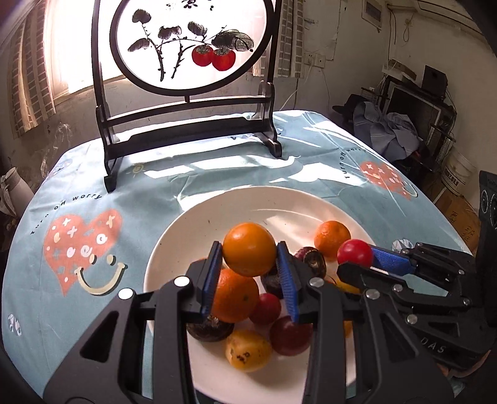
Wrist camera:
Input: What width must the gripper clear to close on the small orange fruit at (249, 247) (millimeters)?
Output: roughly 33 mm
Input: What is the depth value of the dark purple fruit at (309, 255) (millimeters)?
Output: roughly 186 mm
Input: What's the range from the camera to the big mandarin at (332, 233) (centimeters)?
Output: roughly 19.4 cm
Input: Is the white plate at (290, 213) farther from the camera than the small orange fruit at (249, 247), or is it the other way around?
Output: the white plate
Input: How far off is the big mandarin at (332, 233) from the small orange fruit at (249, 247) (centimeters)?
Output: roughly 12.6 cm
